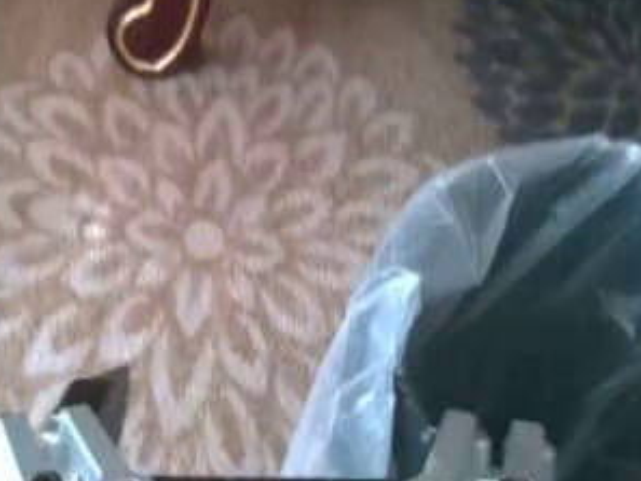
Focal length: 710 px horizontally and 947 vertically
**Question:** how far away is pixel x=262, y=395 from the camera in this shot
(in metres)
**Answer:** 0.527

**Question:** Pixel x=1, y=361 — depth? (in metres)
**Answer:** 0.501

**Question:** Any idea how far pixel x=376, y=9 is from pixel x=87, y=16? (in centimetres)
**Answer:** 31.8

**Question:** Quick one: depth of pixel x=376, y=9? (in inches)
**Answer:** 31.0

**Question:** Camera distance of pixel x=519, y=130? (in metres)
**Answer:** 0.722

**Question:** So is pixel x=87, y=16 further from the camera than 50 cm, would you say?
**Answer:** Yes

